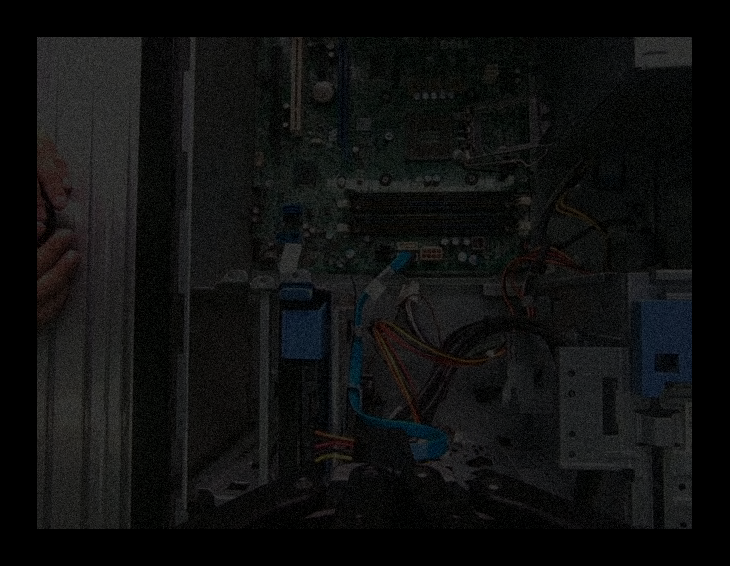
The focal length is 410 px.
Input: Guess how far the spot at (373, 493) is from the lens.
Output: About 0.099 m from the camera.
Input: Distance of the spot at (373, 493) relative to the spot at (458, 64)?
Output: Just about 0.369 m.
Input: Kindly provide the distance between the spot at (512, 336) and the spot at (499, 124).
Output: Roughly 0.186 m.
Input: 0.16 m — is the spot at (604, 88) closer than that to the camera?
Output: No.
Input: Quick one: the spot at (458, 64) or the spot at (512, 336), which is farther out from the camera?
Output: The spot at (458, 64) sits farther back.
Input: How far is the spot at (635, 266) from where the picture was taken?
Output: I'd say 0.345 m.
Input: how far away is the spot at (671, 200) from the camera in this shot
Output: 0.331 m from the camera.
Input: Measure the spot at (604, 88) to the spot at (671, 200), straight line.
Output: Looks like 0.151 m.
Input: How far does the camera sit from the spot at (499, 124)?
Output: It's 0.353 m away.
